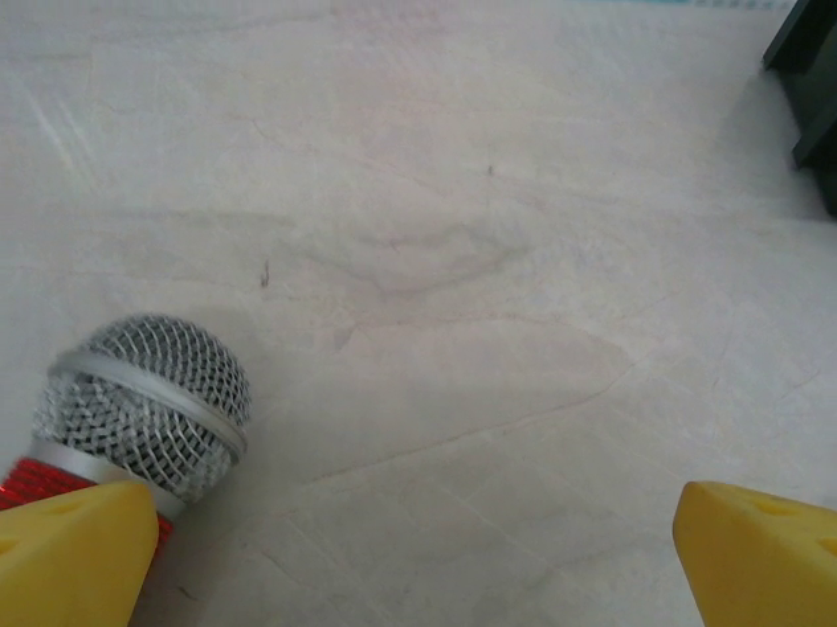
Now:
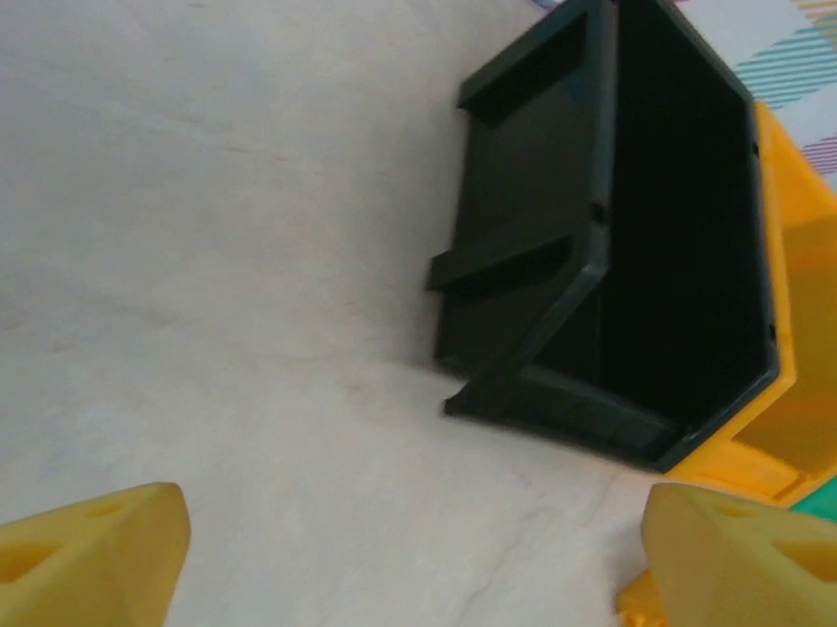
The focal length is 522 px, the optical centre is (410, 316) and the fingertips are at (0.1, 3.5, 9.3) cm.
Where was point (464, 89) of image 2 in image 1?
[764, 60]
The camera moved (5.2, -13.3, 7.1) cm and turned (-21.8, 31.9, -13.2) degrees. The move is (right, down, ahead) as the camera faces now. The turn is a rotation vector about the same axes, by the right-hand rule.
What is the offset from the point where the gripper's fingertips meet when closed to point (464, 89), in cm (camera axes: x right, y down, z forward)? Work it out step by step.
Same point in image 1: (764, 60)
Lens distortion: small
Without the rotation = (764, 60) rotated by (21.8, -31.9, 13.2) degrees = (536, -85)
Shift in y = -85 - 89 = -174 px
Pixels from centre = -85 - 316 = -401 px
Depth = (focal length * move down - pixels from centre * move ahead) / shift = (522 * (-13.3) - (-401) * 7.1) / (-174) = (-6942.6 - (-2847.1)) / (-174) = -4095.5 / (-174) = 23.5 cm
Right of the camera = (x - centre x) * depth / focal length = (464 - 410) * 23.5 / 522 = 2.4 cm
Down from the camera = (y - centre y) * depth / focal length = (89 - 316) * 23.5 / 522 = -10.2 cm
From the fingertips = (right, down, depth) - fingertips = (2.4, -10.2, 23.5) - (0.1, 3.5, 9.3) = (2.3, -13.7, 14.2) cm
Would the fingertips close on that exact spot? no
